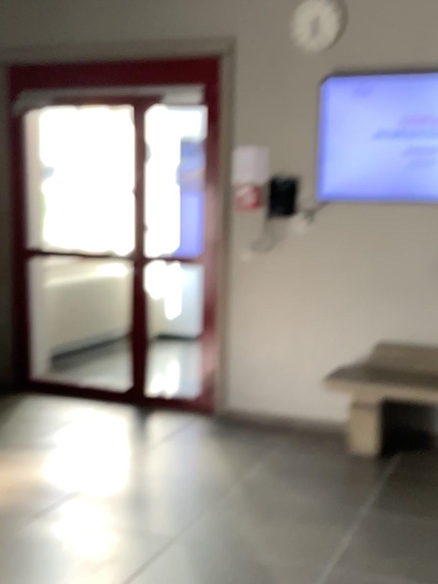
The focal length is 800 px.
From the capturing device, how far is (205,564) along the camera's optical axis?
3.15 meters

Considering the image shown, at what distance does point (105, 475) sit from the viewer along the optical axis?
4196 millimetres

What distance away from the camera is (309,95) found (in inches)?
200

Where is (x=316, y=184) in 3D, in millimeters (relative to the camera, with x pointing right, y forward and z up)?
(605, 5026, 666)

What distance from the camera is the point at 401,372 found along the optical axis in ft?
15.8

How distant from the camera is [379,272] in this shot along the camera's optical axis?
499 centimetres

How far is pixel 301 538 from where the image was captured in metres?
3.42

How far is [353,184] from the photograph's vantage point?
16.2 feet

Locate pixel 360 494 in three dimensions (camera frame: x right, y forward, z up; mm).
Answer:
(718, 3999, -1023)

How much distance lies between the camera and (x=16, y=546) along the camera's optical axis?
3296 millimetres

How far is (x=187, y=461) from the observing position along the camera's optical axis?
450 centimetres

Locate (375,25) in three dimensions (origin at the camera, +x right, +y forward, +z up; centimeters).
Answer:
(93, 486, 158)
